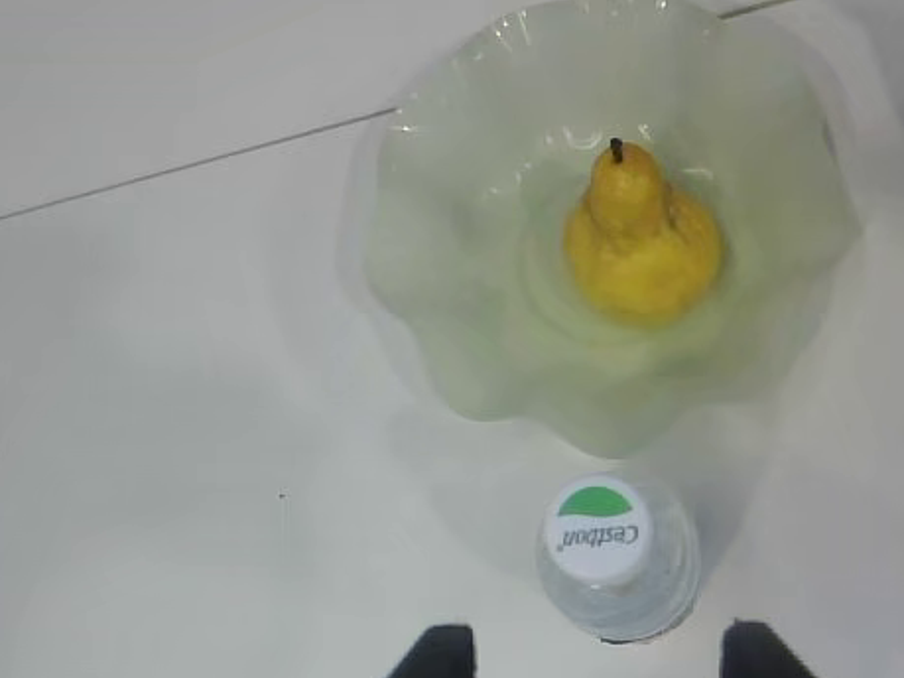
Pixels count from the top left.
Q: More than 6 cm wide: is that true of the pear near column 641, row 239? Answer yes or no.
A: yes
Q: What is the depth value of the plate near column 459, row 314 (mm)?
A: 457 mm
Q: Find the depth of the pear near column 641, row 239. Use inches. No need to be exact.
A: 16 in
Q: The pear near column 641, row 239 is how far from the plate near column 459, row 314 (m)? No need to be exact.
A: 0.10 m
